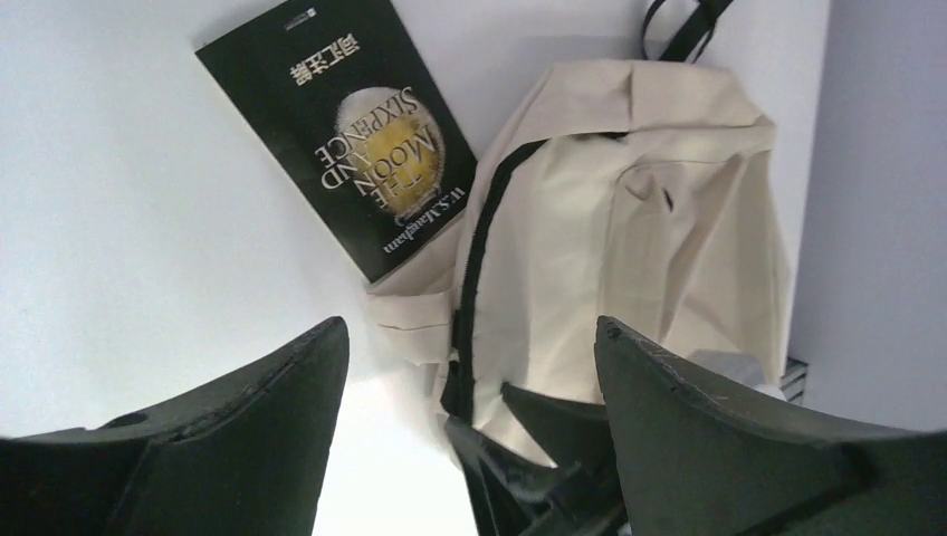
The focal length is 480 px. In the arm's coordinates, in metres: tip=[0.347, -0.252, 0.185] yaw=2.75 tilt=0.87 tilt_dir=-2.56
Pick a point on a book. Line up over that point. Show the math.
Book: at (321, 73)
Going straight down, the gripper lands at: (316, 253)
Gap right in the image ≈ 0.007 m
Gap up in the image ≈ 0.104 m
Image right, in the arm's axes = (cos(yaw), sin(yaw)) = (cos(2.75), sin(2.75)) = (-0.924, 0.382)
Image up, in the arm's axes = (-sin(yaw), cos(yaw)) = (-0.382, -0.924)
Move = gap right × image right + gap up × image up = 0.007 × (-0.924, 0.382) + 0.104 × (-0.382, -0.924) = (-0.046, -0.093) m
Target = tip + move = (0.347, -0.252) + (-0.046, -0.093) = (0.301, -0.345) m
Length of the move = √((-0.046)² + (-0.093)²) = 0.104 m
Lined up before moving (within 0.02 m)? 0.104 ≥ 0.02, so no
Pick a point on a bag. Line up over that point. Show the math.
Bag: at (620, 226)
Going straight down, the gripper lands at: (316, 253)
Gap right in the image ≈ 0.239 m
Gap up in the image ≈ 0.003 m
Image right, in the arm's axes = (cos(yaw), sin(yaw)) = (cos(2.75), sin(2.75)) = (-0.924, 0.382)
Image up, in the arm's axes = (-sin(yaw), cos(yaw)) = (-0.382, -0.924)
Move = gap right × image right + gap up × image up = 0.239 × (-0.924, 0.382) + 0.003 × (-0.382, -0.924) = (-0.222, 0.089) m
Target = tip + move = (0.347, -0.252) + (-0.222, 0.089) = (0.125, -0.163) m
Length of the move = √((-0.222)² + 0.089²) = 0.239 m
Lined up before moving (within 0.02 m)? 0.239 ≥ 0.02, so no
